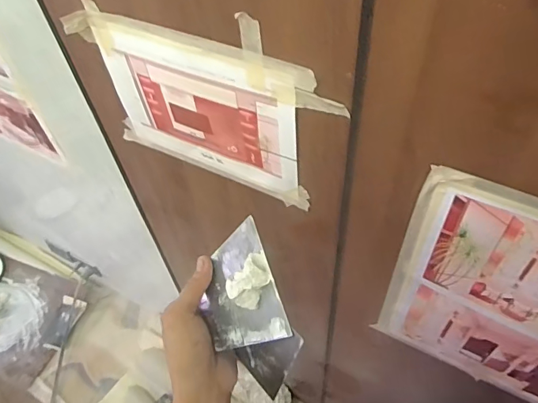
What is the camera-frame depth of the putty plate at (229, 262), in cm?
39.9
